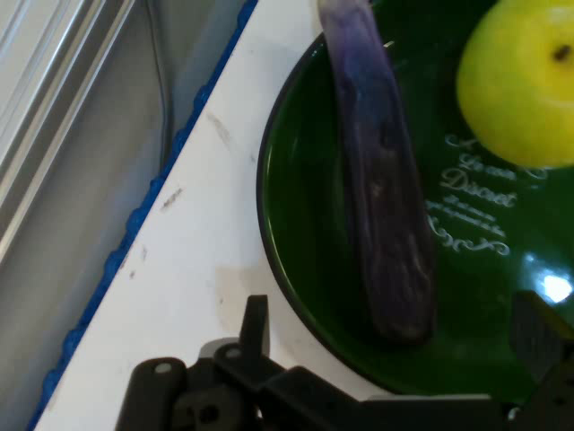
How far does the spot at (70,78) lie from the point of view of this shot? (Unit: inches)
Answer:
about 16.1 in
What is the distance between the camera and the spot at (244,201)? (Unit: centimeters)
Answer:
about 33.5 cm
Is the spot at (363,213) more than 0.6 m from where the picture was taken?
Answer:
no
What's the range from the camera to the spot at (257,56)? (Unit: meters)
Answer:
about 0.340 m
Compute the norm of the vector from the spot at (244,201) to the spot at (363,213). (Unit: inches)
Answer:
about 3.6 in
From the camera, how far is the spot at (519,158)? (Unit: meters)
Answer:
about 0.252 m
